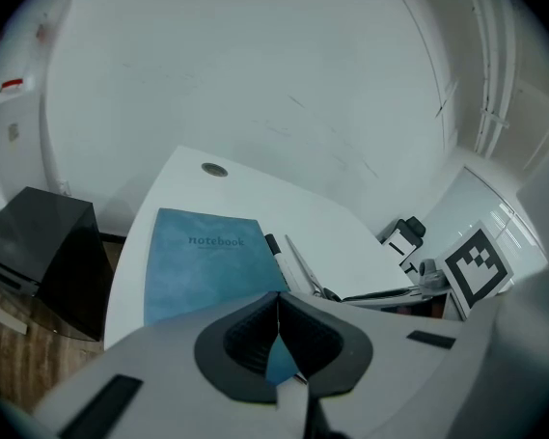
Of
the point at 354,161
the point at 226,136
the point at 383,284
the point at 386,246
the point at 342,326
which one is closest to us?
the point at 342,326

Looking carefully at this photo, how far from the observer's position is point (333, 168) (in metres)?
0.858

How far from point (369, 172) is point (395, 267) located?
78.5cm

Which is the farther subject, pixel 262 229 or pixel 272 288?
pixel 262 229

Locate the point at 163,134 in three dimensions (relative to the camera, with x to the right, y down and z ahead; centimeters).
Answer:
(-44.2, -33.8, 45.1)

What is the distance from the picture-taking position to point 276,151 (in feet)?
2.223

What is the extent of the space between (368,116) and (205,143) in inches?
35.67

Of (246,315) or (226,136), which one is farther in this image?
(226,136)

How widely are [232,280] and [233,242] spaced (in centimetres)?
5.5

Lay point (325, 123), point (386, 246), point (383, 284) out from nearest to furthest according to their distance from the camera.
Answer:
point (383, 284) → point (325, 123) → point (386, 246)

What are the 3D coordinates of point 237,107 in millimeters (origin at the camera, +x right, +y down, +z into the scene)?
(-147, -449, 491)

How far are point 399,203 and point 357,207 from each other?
0.920 m

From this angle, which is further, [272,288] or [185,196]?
[185,196]

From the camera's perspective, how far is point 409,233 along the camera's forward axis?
1694 mm

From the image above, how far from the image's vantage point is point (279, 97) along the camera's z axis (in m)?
0.510

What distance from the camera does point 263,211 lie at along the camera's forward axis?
0.312 metres

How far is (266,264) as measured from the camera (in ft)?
0.611

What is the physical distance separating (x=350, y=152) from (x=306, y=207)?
65.4cm

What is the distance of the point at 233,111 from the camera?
496 millimetres

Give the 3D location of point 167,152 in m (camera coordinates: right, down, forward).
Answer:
(-0.450, -0.280, 0.503)

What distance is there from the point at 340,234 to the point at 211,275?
1.331ft

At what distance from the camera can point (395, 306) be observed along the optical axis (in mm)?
106

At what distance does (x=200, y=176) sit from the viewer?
29.1 centimetres
